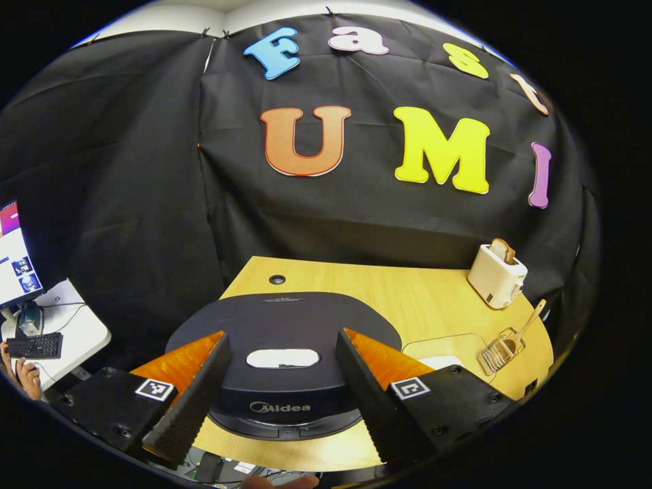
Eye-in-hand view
In this image, which is closer: the dark rice cooker at column 283, row 339 or point column 152, row 335?
[A] the dark rice cooker at column 283, row 339
[B] point column 152, row 335
[A]
In this image, which is closer: point column 445, row 271 or point column 109, row 187?
[A] point column 109, row 187
[B] point column 445, row 271
[A]
In this image, which is closer: point column 199, row 282 or point column 424, row 193?
[A] point column 199, row 282
[B] point column 424, row 193
[B]
